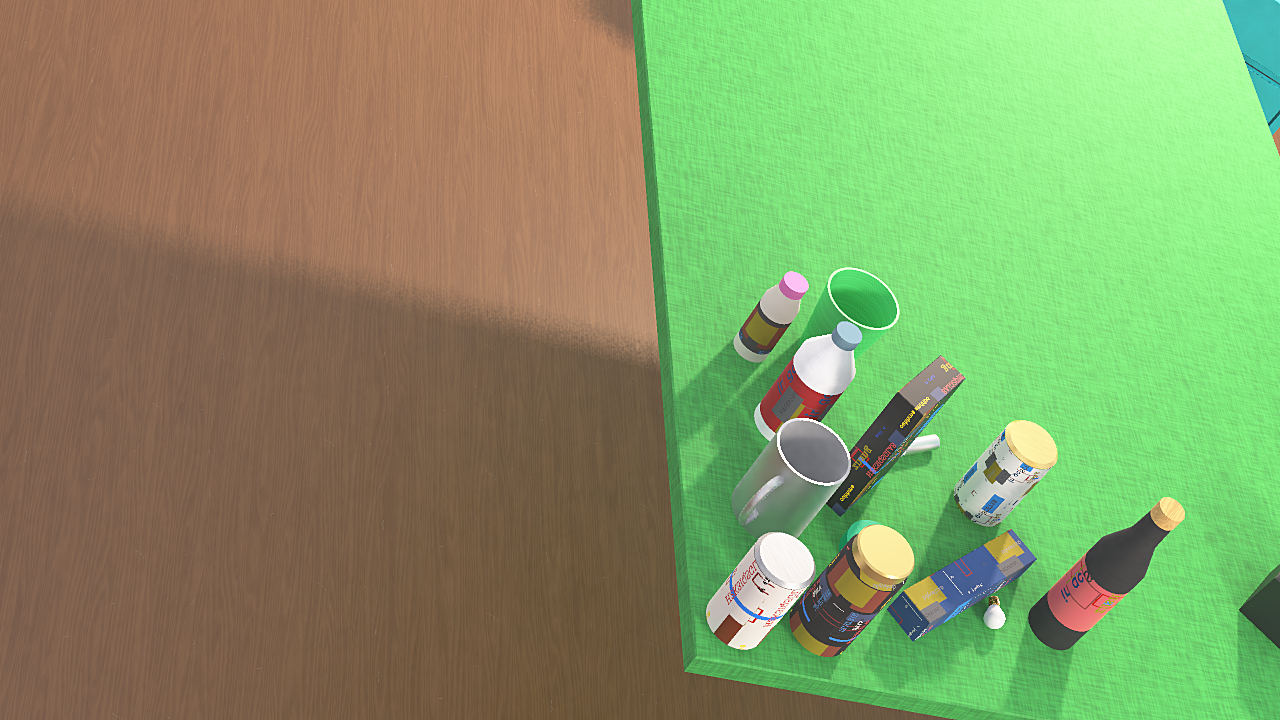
Along the camera's viewing axis, the mug at x=785, y=489 is 6.8 ft out.
The depth at the jar at x=852, y=590 is 6.5 ft.
Comparing the box at x=895, y=431 with the spot at x=402, y=158, the object at greater depth is the spot at x=402, y=158.
The camera sees the spot at x=1011, y=503 at a depth of 7.4 ft.
Of the spot at x=1118, y=591 and the spot at x=137, y=259, the camera is farther from the spot at x=137, y=259.
